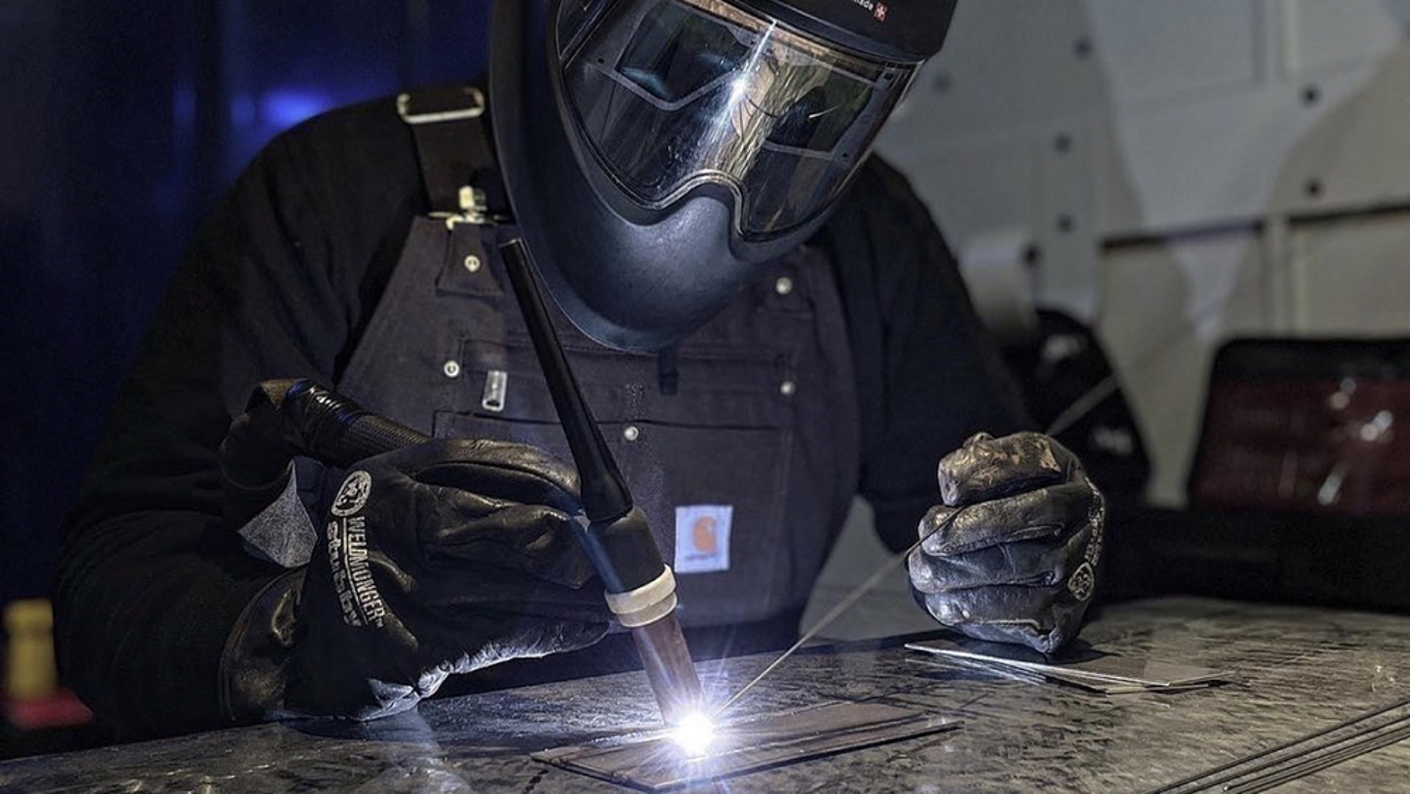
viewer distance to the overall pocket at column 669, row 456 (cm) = 135
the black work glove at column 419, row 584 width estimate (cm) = 12
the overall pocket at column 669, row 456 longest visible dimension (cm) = 25
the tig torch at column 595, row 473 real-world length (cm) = 26
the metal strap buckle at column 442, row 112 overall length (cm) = 6
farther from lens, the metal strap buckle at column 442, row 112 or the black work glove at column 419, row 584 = metal strap buckle
